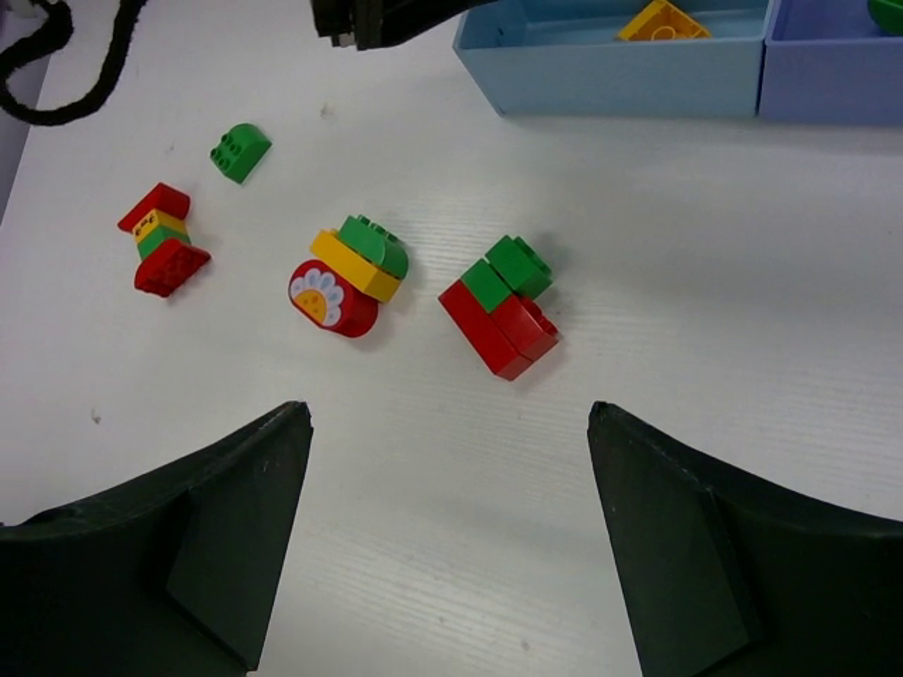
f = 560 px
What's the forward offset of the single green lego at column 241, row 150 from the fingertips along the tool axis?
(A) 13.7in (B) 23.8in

A

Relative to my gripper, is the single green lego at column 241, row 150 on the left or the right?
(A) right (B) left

B

